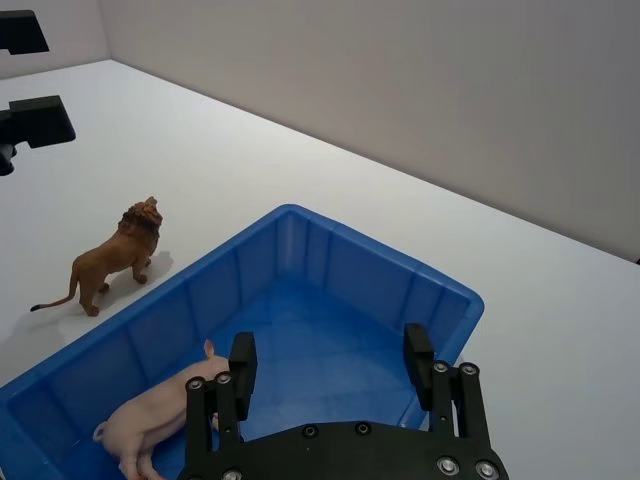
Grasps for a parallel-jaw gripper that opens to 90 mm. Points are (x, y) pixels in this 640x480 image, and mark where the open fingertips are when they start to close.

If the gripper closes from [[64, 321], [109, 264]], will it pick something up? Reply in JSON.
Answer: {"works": false, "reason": "finger_hits_object"}

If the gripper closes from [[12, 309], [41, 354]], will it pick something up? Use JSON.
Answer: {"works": false, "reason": "slips"}

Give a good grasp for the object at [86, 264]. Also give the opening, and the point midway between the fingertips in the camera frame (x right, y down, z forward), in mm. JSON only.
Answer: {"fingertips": [[101, 231], [152, 266]], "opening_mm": 68, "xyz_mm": [-160, 7, 325]}

